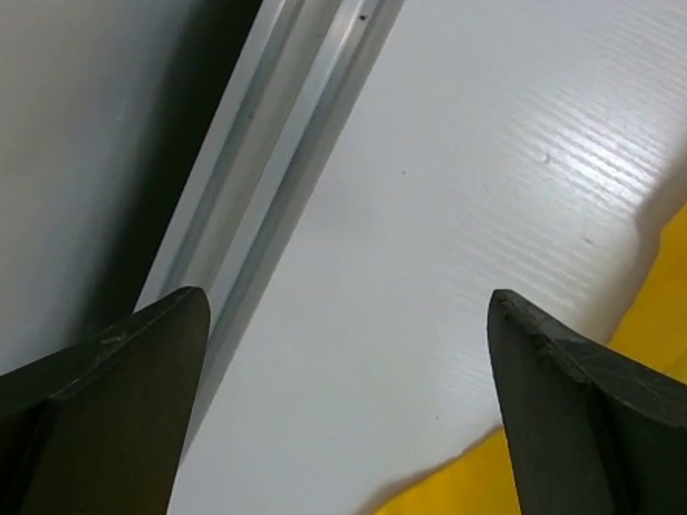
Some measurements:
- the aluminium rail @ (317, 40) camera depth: 0.27 metres
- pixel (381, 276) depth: 0.29 metres
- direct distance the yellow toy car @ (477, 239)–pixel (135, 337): Can't see any yellow toy car
